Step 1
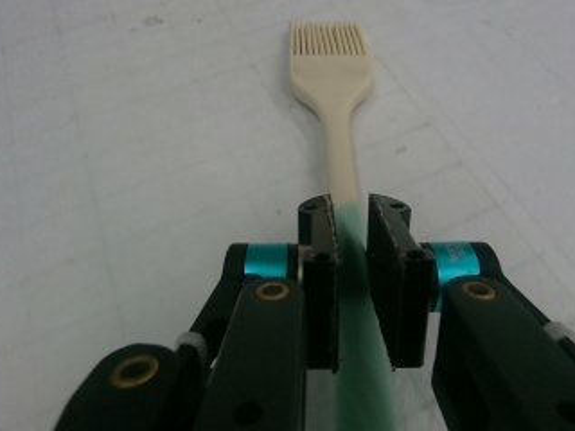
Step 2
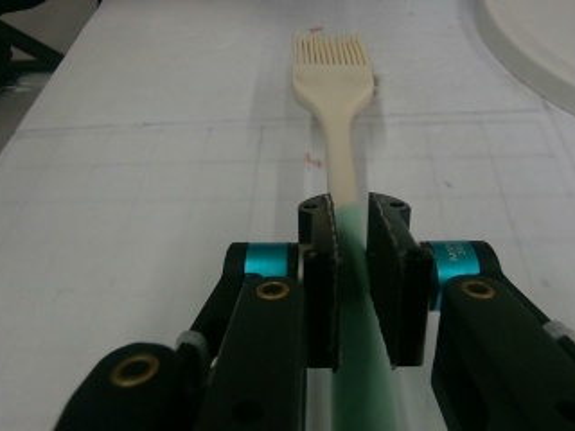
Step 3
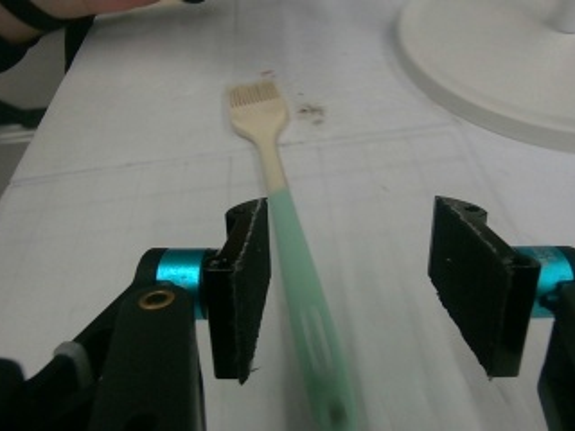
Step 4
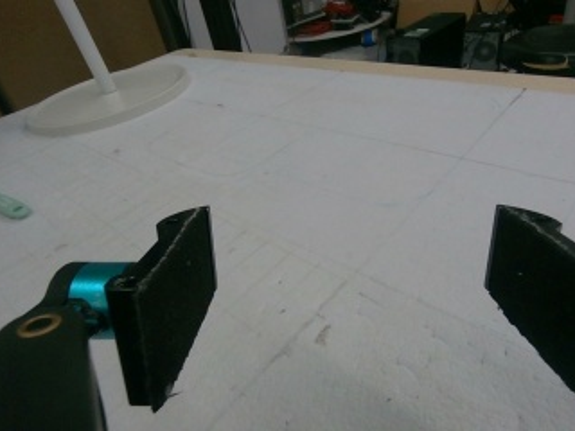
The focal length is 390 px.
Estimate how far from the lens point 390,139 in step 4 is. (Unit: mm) 301 mm
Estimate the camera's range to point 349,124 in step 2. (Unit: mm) 156 mm
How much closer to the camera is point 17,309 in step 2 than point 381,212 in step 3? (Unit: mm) 43 mm
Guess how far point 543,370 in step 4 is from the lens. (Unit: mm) 136 mm
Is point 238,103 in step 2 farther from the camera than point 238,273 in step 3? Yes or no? yes
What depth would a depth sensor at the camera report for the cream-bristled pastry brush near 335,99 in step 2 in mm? 164 mm
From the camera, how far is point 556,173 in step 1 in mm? 125 mm
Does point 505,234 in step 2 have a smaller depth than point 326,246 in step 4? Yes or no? yes
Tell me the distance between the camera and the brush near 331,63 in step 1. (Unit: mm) 149 mm
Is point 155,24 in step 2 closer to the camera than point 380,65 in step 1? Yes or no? no
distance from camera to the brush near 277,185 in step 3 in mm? 195 mm
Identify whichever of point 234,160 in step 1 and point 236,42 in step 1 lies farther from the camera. point 236,42 in step 1
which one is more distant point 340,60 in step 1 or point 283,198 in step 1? point 340,60 in step 1
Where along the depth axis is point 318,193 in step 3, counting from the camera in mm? 190 mm
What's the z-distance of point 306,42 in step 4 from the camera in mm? 2560 mm
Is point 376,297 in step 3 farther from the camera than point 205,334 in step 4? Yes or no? no
